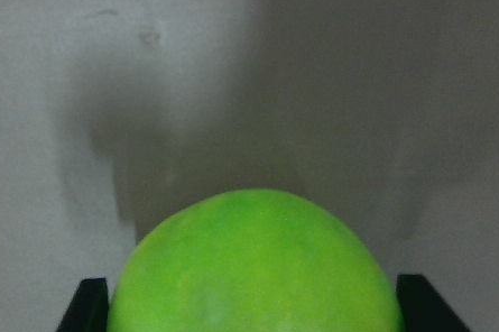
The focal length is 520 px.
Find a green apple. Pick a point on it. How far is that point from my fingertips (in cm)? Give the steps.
Where the fingertips would meet: pixel (249, 291), depth ≈ 16.0 cm
Green apple: pixel (252, 282), depth ≈ 12.7 cm
Forward = object depth − fingertip depth = 12.7 − 16.0 = -3.3 cm
Right of the fingertips ≈ -0.2 cm
Down from the fingertips ≈ -1.4 cm
Straight-line distance = √(forward² + right² + down²) = √((-3.3)² + (-0.2)² + (-1.4)²) = 3.6 cm
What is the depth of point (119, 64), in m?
0.149
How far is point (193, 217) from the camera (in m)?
0.149
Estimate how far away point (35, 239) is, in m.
0.169
